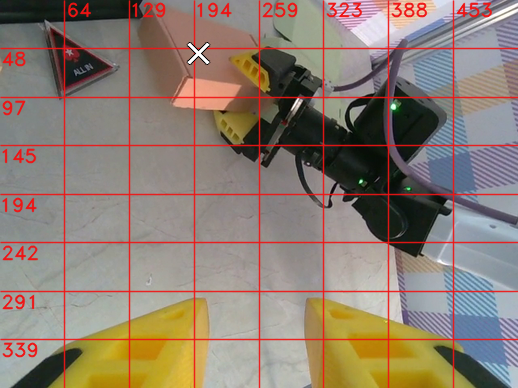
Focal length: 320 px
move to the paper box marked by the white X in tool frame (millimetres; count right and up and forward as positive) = (-58, 61, 294)
